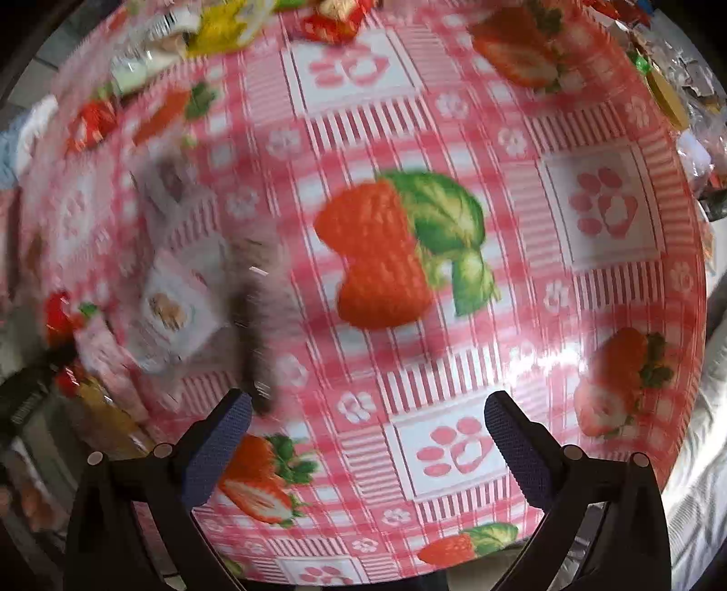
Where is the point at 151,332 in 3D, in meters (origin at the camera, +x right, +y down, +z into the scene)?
(-0.139, 0.015, 0.142)

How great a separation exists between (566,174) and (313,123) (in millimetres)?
162

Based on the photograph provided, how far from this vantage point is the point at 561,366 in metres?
0.15

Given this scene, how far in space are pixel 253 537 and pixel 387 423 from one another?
0.18m

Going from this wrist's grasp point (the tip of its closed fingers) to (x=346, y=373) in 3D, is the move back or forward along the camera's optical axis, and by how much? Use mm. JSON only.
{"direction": "forward", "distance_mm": 24}

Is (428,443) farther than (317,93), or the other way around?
(428,443)

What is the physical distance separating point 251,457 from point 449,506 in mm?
150

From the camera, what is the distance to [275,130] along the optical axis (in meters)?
0.13

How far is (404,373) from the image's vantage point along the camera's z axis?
15.3 cm

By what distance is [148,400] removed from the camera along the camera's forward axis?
0.16 meters

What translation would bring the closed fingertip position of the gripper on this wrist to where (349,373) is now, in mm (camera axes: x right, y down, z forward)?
(-10, -1, 24)

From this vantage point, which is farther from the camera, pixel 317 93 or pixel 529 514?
pixel 529 514

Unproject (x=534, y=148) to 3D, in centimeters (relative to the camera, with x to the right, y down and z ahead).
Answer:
(10.6, -10.2, 13.2)

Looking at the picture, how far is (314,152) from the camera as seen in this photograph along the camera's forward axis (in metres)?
0.13

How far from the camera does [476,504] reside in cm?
17.1

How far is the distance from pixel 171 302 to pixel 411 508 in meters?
0.22

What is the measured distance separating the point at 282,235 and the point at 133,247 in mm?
116

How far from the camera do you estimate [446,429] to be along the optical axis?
0.16 m

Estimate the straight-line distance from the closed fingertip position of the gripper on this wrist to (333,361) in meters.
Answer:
0.03

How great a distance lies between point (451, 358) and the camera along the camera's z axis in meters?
0.15

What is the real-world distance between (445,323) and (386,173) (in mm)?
87

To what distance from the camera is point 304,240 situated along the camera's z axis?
142 millimetres

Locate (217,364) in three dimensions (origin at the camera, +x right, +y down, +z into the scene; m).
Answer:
(-0.091, 0.033, 0.152)

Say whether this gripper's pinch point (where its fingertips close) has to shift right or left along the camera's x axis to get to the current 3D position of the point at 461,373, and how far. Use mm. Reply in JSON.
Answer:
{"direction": "right", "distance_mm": 54}
